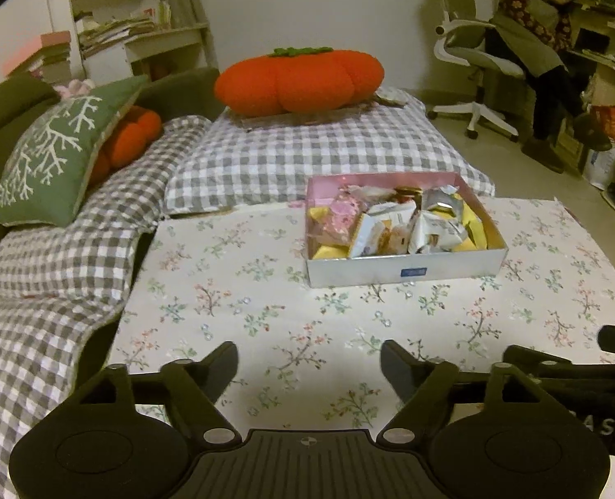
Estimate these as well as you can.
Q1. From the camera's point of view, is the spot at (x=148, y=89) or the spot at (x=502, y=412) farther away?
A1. The spot at (x=148, y=89).

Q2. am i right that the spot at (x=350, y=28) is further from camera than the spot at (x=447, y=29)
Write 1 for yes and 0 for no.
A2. 1

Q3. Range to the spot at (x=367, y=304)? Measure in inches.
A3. 13.5 inches.

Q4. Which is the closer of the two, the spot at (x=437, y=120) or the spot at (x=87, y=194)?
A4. The spot at (x=87, y=194).

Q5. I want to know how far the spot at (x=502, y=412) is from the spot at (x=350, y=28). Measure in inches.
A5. 89.6 inches.

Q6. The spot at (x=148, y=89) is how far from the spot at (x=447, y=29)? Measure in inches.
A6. 56.8 inches.

